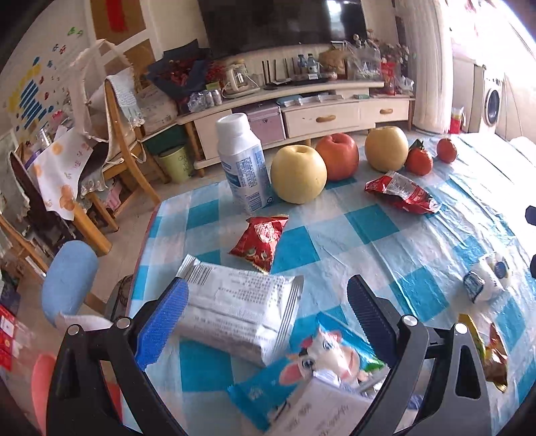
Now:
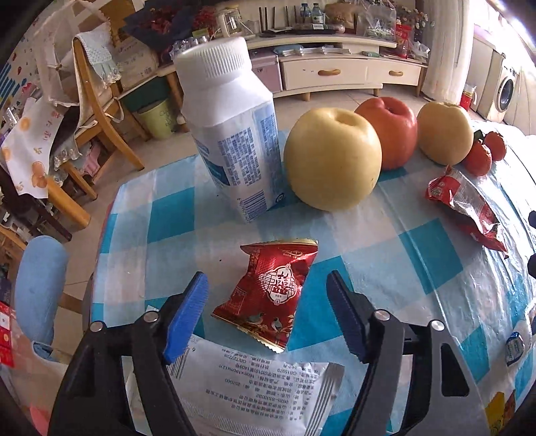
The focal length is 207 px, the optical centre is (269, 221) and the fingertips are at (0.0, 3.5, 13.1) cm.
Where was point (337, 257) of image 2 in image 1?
[302, 226]
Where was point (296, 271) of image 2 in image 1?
[275, 228]
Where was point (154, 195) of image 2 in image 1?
[190, 204]
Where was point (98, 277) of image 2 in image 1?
[146, 251]
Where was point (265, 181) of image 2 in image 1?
[260, 187]
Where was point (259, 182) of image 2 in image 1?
[256, 186]
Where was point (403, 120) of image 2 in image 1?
[343, 146]
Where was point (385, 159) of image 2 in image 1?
[332, 171]
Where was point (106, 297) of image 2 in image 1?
[151, 261]
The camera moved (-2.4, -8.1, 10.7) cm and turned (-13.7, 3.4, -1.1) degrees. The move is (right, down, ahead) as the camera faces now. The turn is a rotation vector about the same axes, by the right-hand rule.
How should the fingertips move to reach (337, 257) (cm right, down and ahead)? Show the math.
Same point in image 1: (302, 226)
Lens distortion: small
With the camera's turn undone = (302, 226) rotated by (13.7, -3.4, 1.1) degrees = (290, 176)
Disparity in y = 176 - 257 = -81 px
Pixels from centre = 176 - 221 = -45 px
Depth = (focal length · move down - pixels from centre · move ahead) / disparity = (207 · (-8.1) - (-45) · 10.7) / (-81) = (-1676.7 - (-481.5)) / (-81) = -1195.2 / (-81) = 14.8 cm
Right of the camera ≈ 5.1 cm
Down from the camera ≈ 2.7 cm
From the fingertips = (right, down, depth) - fingertips = (5.1, 2.7, 14.8) - (0.0, 3.5, 13.1) = (5.1, -0.8, 1.7) cm
Would closing now pinch that exact spot? no
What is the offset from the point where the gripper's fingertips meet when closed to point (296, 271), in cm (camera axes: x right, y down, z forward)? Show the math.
Same point in image 1: (275, 228)
Lens distortion: small
With the camera's turn undone = (275, 228) rotated by (13.7, -3.4, 1.1) degrees = (263, 178)
Disparity in y = 178 - 271 = -93 px
Pixels from centre = 178 - 221 = -43 px
Depth = (focal length · move down - pixels from centre · move ahead) / disparity = (207 · (-8.1) - (-43) · 10.7) / (-93) = (-1676.7 - (-460.1)) / (-93) = -1216.6 / (-93) = 13.1 cm
Right of the camera ≈ 1.8 cm
Down from the camera ≈ 3.3 cm
From the fingertips = (right, down, depth) - fingertips = (1.8, 3.3, 13.1) - (0.0, 3.5, 13.1) = (1.8, -0.2, 0.0) cm
Would closing now pinch that exact spot? yes
